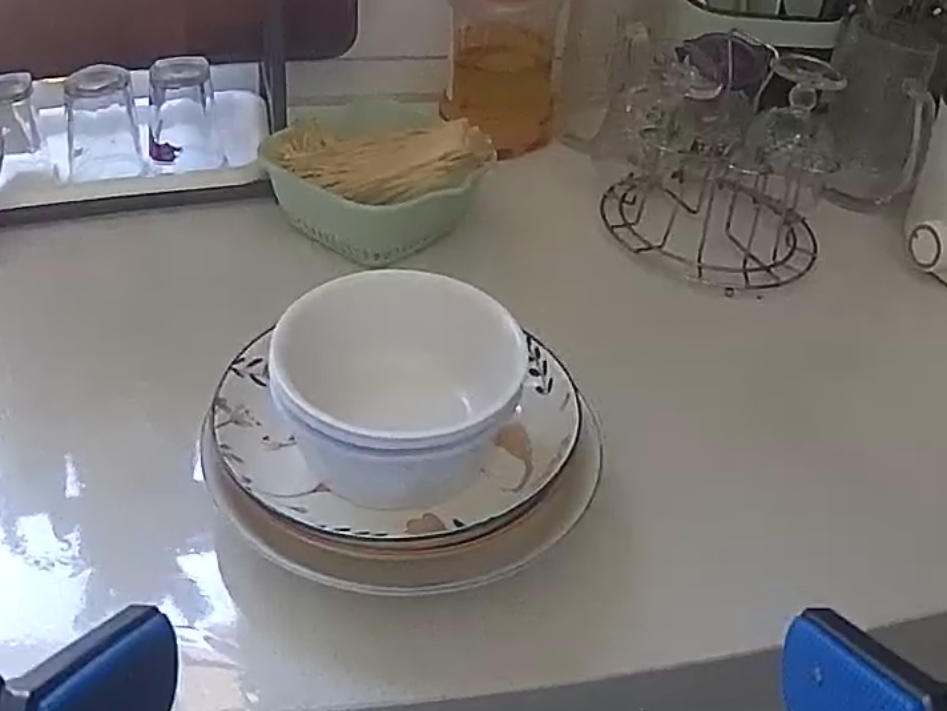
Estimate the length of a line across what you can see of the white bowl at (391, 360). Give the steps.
Physical size ~ 12.0 cm
Opposite edges: (269, 360), (526, 360)
Apparent size = 526 - 269 = 257 px
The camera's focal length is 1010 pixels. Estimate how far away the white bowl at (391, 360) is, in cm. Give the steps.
Depth = focal length * physical size / apparent size = 1010 * 12.0 / 257 = 47.2 cm
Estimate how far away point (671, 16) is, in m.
0.769
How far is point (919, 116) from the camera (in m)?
0.724
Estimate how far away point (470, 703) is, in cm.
43.6
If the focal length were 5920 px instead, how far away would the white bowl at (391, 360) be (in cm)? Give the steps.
Depth = focal length * physical size / apparent size = 5920 * 12.0 / 257 = 276.4 cm
